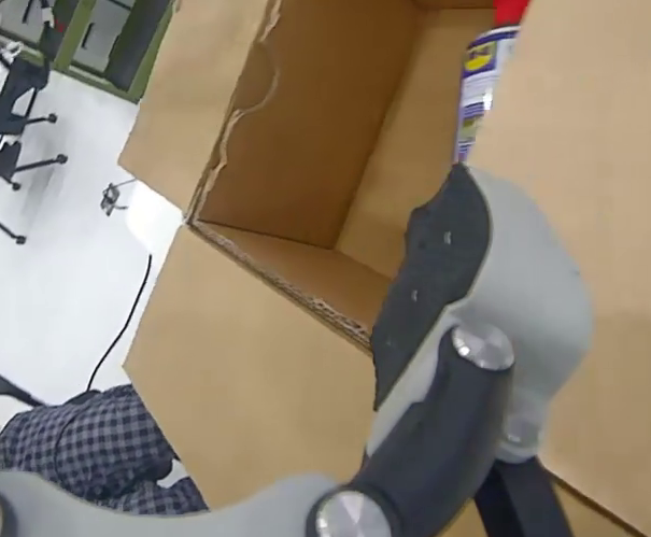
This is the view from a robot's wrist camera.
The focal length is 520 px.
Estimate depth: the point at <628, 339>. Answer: approximately 7.6 inches
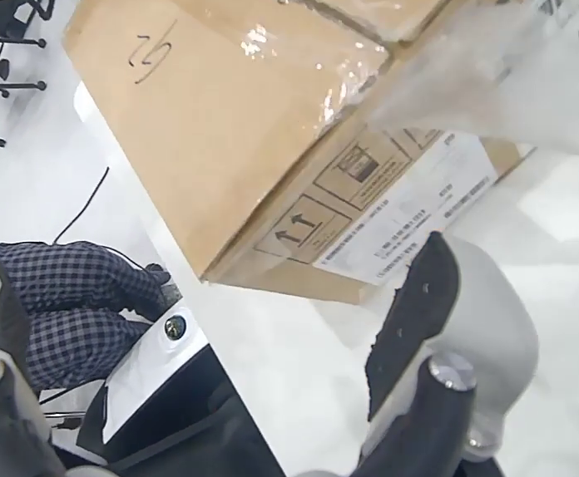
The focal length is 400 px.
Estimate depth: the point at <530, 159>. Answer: approximately 10.2 inches
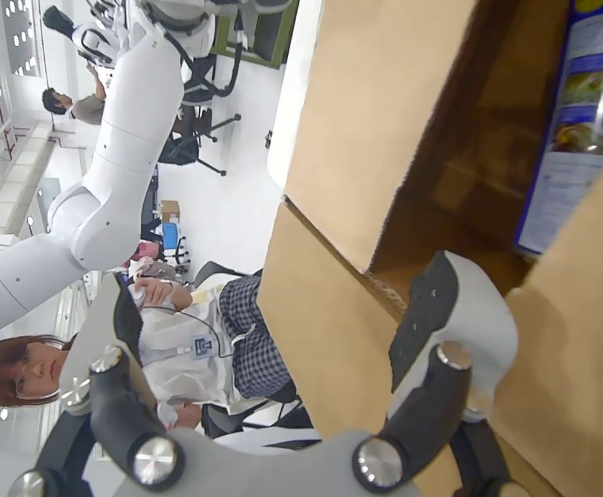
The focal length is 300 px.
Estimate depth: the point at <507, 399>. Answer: approximately 4.3 inches
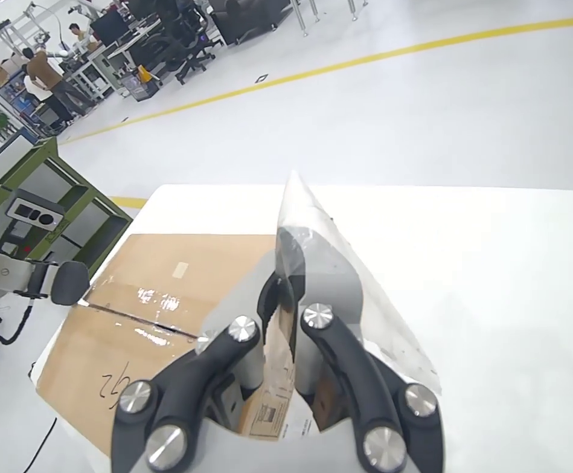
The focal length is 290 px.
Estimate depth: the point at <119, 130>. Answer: approximately 154.7 inches
